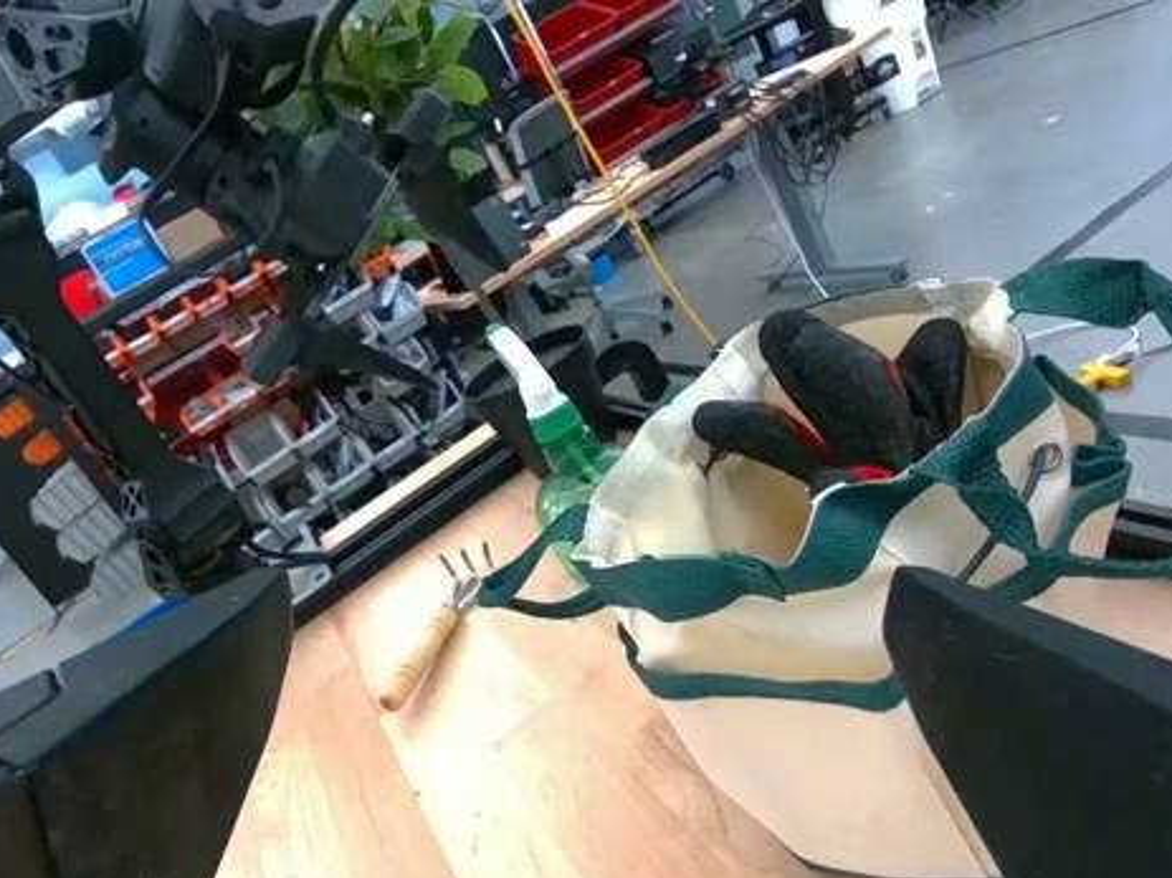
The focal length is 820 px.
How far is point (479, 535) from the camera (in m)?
0.698
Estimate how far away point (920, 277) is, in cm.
287.2
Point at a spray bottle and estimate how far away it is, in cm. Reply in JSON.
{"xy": [583, 456], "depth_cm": 51.9}
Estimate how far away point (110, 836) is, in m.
0.068
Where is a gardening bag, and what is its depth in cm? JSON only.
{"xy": [740, 570], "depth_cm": 22.0}
